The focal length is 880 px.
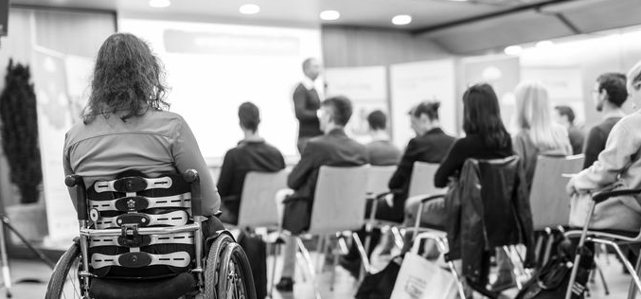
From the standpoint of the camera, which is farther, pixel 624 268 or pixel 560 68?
pixel 560 68

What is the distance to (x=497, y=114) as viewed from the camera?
491 cm

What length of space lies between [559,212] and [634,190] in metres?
1.45

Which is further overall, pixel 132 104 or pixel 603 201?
pixel 603 201

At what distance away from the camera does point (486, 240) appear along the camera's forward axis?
471cm

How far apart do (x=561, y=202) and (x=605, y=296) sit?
2.01ft

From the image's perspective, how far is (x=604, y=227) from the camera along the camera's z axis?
4023 millimetres

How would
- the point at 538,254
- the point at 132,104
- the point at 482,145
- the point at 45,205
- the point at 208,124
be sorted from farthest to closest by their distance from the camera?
the point at 208,124, the point at 45,205, the point at 538,254, the point at 482,145, the point at 132,104

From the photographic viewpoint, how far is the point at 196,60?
10043mm

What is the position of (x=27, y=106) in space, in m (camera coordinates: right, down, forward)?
(-2.95, -0.43, 8.82)

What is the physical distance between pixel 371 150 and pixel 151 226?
15.1ft

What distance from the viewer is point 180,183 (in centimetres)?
276

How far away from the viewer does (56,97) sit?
7.79 m

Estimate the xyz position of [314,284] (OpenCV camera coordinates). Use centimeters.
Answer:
(-4, 85, 550)

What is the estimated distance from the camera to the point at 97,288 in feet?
9.00

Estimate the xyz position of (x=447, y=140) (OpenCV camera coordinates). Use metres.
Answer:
(0.89, -0.06, 6.15)

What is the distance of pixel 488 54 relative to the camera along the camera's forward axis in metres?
12.3

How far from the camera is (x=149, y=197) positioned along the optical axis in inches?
108

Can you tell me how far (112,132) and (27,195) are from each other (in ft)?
21.3

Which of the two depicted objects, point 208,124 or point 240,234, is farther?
point 208,124

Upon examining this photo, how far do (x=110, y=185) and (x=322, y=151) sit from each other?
2986 mm

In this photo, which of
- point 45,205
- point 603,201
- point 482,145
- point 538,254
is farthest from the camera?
point 45,205

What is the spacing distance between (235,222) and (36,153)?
3.90 m
